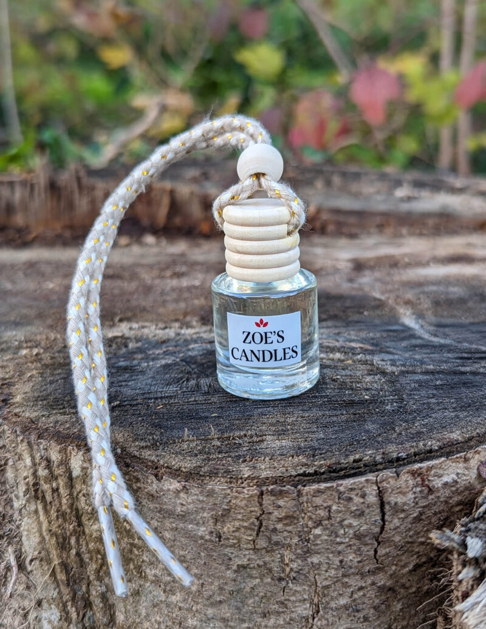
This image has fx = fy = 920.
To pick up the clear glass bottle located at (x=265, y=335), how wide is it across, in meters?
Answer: About 0.030 meters.
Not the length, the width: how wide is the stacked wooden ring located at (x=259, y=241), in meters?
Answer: It's about 0.021 meters across.
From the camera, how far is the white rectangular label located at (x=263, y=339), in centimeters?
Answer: Estimated at 26.1 centimeters.
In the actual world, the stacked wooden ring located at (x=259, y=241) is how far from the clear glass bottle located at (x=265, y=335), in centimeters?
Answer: I'd say 2.7 centimeters.
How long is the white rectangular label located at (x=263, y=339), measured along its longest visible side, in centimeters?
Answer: That's around 2.1 centimeters.
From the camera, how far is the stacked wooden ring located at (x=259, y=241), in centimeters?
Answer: Maybe 25.5 centimeters.
